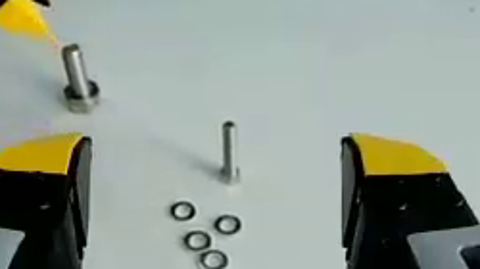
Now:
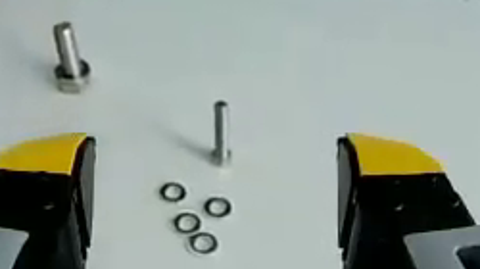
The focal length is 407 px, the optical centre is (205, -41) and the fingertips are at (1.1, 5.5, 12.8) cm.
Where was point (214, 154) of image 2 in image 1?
[222, 172]
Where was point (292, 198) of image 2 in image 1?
[300, 214]
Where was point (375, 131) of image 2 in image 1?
[379, 132]
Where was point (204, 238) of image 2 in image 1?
[214, 255]
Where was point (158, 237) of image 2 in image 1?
[168, 254]
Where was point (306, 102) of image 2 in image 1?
[312, 117]
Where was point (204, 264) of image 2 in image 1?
out of view
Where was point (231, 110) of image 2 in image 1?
[239, 130]
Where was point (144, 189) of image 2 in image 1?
[155, 207]
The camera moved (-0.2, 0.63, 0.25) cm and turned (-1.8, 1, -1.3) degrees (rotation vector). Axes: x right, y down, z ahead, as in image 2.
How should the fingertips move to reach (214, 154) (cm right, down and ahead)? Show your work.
In image 1: (222, 172)
Lens distortion: too large to triangulate
Depth ≈ 29.4 cm
Right of the camera ≈ 0.6 cm
Down from the camera ≈ 15.4 cm
Offset = (right, down, depth) − fingertips = (0.6, 15.4, 29.4) − (1.1, 5.5, 12.8) = (-0.5, 9.9, 16.6) cm
Is that point where the fingertips would close? no
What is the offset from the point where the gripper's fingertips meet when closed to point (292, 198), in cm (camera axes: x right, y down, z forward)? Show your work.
In image 1: (300, 214)
Lens distortion: too large to triangulate
Depth ≈ 25.3 cm
Right of the camera ≈ 6.3 cm
Down from the camera ≈ 17.3 cm
Offset = (right, down, depth) − fingertips = (6.3, 17.3, 25.3) − (1.1, 5.5, 12.8) = (5.2, 11.8, 12.5) cm
Is that point where the fingertips would close? no
